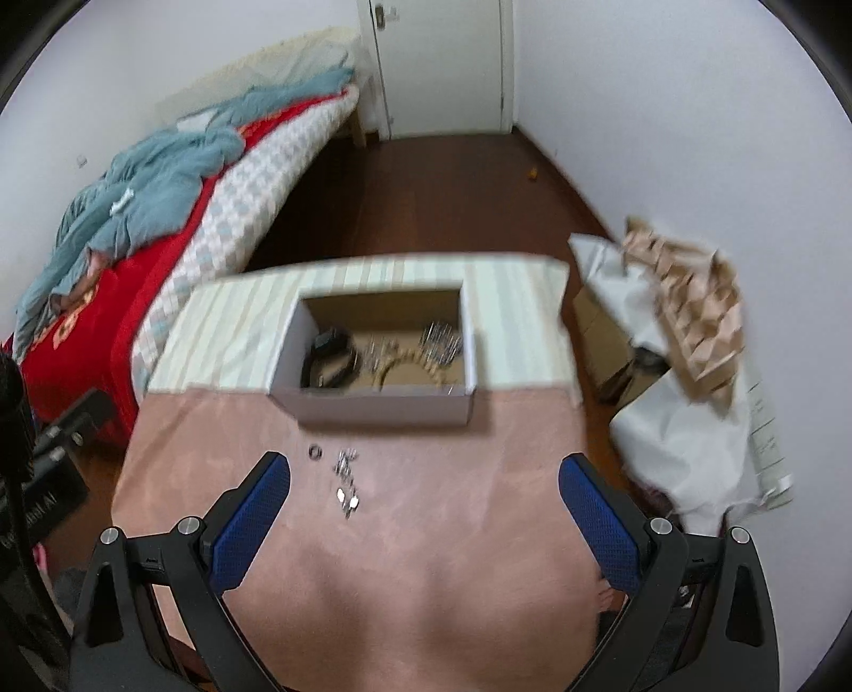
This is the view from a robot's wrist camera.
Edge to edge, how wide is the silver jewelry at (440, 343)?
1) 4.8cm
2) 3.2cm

1)

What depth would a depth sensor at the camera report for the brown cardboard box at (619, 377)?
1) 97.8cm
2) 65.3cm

2)

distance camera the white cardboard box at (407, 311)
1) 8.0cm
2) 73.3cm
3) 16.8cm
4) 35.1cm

4)

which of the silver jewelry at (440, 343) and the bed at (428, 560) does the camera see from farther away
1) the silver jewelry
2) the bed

1)

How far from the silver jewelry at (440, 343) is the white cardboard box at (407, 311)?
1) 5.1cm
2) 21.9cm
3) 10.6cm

1)

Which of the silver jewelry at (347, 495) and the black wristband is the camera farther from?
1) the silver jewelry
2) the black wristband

2)

